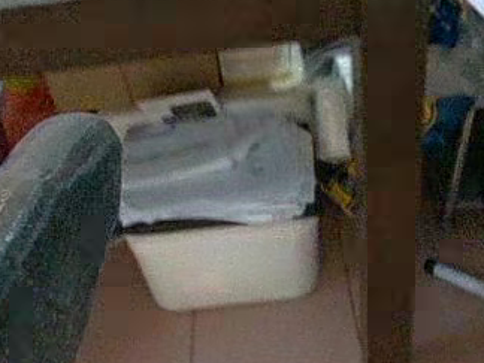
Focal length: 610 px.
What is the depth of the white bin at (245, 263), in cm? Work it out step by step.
Actual size ≈ 29.1 cm
Edges: (144, 273), (318, 257)
Size in pixels = √((318 - 144)² + (273 - 257)²) = 175 px
Distance from the camera = focal length × actual size / size in pixels = 610 × 29.1 / 175 = 101.4 cm
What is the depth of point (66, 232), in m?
0.08
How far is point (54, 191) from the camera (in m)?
0.07
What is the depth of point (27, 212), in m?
0.07
